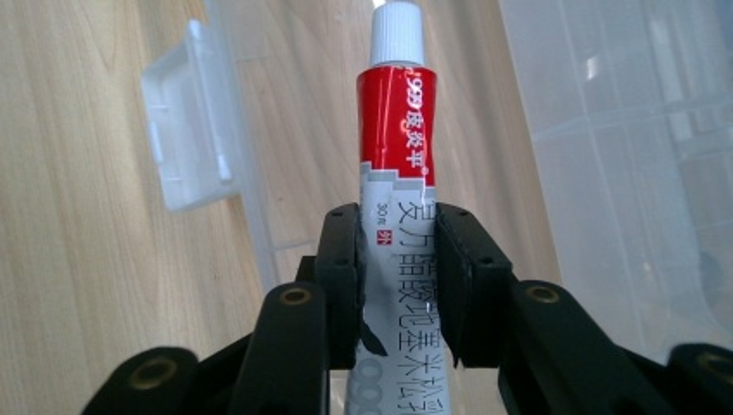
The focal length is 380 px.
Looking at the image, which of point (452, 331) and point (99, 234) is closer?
point (452, 331)

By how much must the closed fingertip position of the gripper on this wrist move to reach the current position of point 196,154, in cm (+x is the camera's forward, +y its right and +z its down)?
(5.2, -8.3, -3.0)

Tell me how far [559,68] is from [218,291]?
0.29 m

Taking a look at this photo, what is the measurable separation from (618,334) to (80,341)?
0.36 metres

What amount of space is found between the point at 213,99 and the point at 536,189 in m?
0.23

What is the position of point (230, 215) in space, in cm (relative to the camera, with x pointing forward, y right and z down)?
(23.2, -8.3, 0.5)

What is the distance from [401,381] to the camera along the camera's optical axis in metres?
0.09

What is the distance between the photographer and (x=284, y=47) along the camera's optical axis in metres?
0.25

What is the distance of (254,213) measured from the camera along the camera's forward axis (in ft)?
0.77

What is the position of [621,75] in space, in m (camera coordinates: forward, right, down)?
(0.296, 0.203, -0.105)

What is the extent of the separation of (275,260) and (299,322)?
179 millimetres

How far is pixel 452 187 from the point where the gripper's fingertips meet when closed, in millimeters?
159

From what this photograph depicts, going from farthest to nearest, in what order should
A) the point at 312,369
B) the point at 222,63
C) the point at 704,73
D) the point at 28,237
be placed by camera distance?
the point at 704,73, the point at 28,237, the point at 222,63, the point at 312,369

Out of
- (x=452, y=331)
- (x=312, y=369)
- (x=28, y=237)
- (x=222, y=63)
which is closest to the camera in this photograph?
(x=312, y=369)

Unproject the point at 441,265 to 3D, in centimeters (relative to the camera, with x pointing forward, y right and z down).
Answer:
(9.1, 1.8, 1.4)

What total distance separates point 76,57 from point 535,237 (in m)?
0.32

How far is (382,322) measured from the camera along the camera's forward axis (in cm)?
9.4

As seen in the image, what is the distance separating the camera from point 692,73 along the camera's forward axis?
306 millimetres

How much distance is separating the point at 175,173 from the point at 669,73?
37.2 centimetres

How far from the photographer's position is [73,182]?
21.6 cm

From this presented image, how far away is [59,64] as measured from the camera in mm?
220

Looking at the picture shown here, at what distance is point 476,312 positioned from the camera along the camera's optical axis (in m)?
0.08

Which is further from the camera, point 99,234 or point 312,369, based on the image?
point 99,234

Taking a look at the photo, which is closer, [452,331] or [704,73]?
[452,331]

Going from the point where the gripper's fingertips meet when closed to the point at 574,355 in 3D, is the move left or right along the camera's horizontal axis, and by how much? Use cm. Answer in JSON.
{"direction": "right", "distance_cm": 2.2}

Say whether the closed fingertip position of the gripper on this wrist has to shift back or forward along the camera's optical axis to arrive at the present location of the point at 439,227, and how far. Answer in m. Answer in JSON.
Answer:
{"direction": "back", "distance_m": 0.019}

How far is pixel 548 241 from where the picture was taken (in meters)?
0.27
